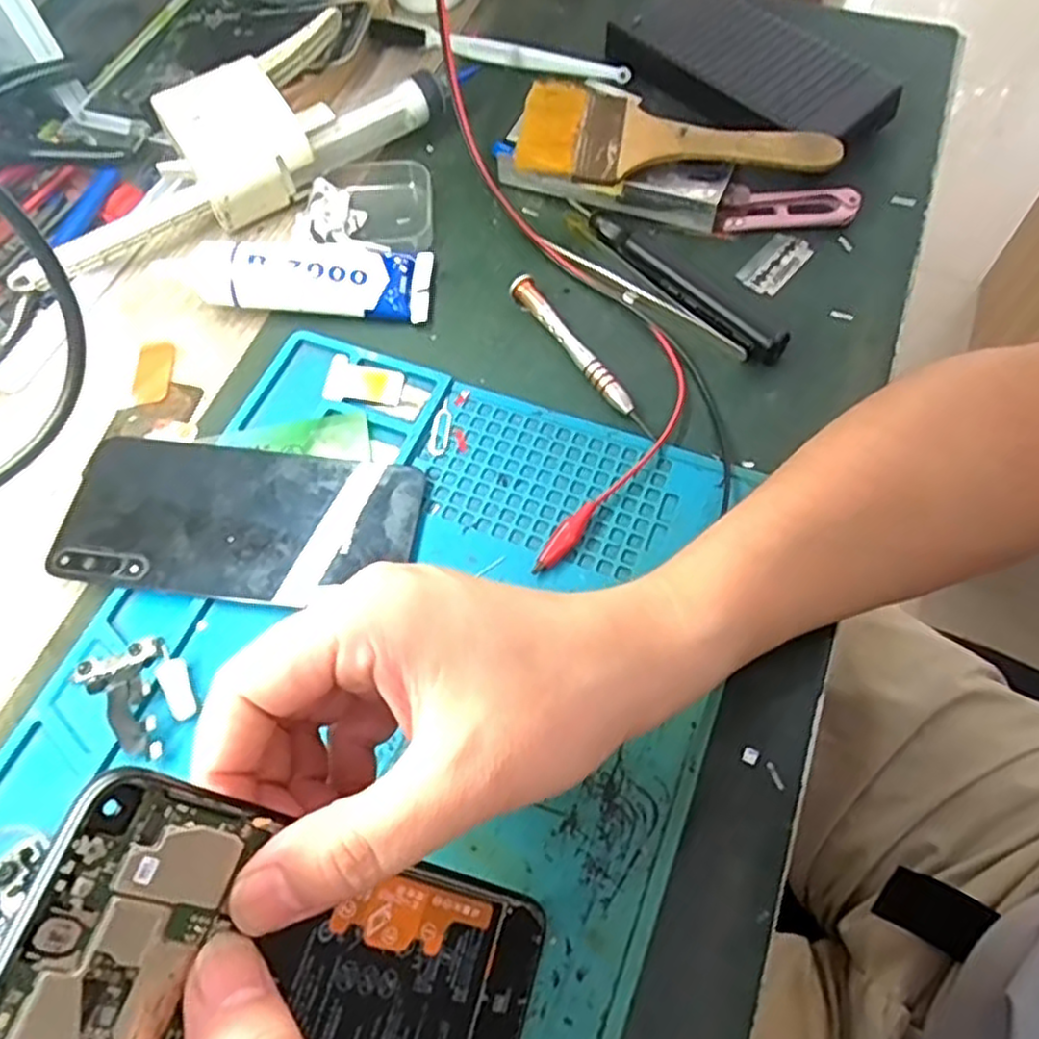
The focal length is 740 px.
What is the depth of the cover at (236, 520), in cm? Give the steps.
Edges: (68, 508), (413, 546)
Actual span across the view ≈ 15.3 cm
Span in the image = √((413 − 68)² + (546 − 508)²) = 347 px
Distance from the camera = focal length × actual span ÷ span in the image = 740 × 15.3 ÷ 347 = 32.6 cm
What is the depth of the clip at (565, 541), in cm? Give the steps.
Edges: (595, 502), (535, 572)
Actual span across the view ≈ 3.9 cm
Span in the image = √((595 − 535)² + (572 − 502)²) = 92 px
Distance from the camera = focal length × actual span ÷ span in the image = 740 × 3.9 ÷ 92 = 31.4 cm
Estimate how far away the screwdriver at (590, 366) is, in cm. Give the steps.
Edges: (514, 277), (651, 439)
Actual span across the view ≈ 10.2 cm
Span in the image = √((651 − 514)² + (439 − 277)²) = 212 px
Distance from the camera = focal length × actual span ÷ span in the image = 740 × 10.2 ÷ 212 = 35.6 cm
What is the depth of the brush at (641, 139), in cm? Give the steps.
Edges: (520, 116), (828, 171)
Actual span across the view ≈ 16.3 cm
Span in the image = √((828 − 520)² + (171 − 116)²) = 313 px
Distance from the camera = focal length × actual span ÷ span in the image = 740 × 16.3 ÷ 313 = 38.5 cm
